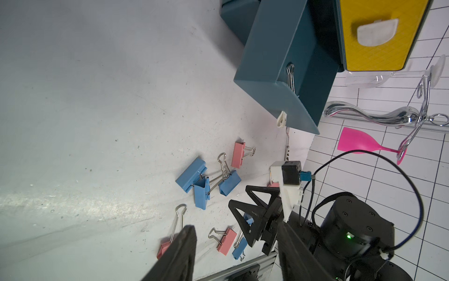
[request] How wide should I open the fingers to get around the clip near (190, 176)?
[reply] roughly 3.0 cm
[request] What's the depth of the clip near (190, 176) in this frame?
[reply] roughly 25.1 cm
